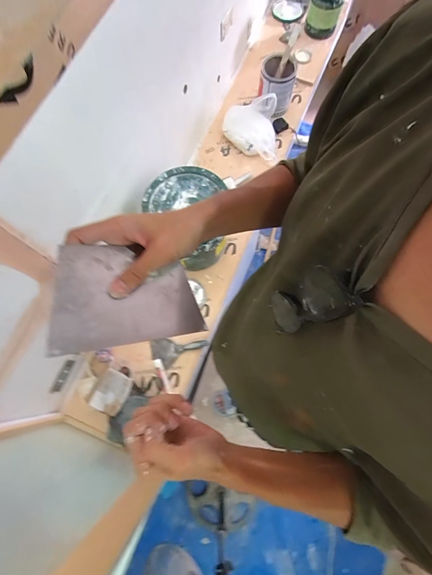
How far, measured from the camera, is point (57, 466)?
103.8cm

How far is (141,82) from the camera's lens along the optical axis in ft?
4.029

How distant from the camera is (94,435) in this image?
115.0 centimetres

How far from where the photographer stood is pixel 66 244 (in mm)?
284

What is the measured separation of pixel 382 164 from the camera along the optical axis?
0.219 m

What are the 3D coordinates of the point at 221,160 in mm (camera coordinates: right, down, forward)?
(30, -633, 1547)

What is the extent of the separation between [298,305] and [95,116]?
1.289 metres

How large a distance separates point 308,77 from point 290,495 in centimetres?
203.8

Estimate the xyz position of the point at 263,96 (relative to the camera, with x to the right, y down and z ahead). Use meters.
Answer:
(0.221, -0.885, 1.432)

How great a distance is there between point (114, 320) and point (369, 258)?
0.220 m

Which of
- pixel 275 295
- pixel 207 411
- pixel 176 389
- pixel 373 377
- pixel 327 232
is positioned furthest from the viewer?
pixel 207 411

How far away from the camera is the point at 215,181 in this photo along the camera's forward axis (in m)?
1.111

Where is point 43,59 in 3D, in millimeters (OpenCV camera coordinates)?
(-157, -209, 283)

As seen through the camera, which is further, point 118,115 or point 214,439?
point 118,115

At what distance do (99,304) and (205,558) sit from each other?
2.093 m

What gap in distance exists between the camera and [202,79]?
150.4cm

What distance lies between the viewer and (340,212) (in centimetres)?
25.2

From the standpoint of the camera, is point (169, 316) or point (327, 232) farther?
point (169, 316)

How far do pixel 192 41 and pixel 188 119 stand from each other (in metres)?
0.381

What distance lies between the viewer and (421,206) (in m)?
0.191

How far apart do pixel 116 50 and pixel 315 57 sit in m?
1.254

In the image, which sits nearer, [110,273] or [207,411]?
[110,273]

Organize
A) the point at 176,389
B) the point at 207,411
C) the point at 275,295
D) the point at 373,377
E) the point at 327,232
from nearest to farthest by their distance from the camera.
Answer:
1. the point at 373,377
2. the point at 327,232
3. the point at 275,295
4. the point at 176,389
5. the point at 207,411
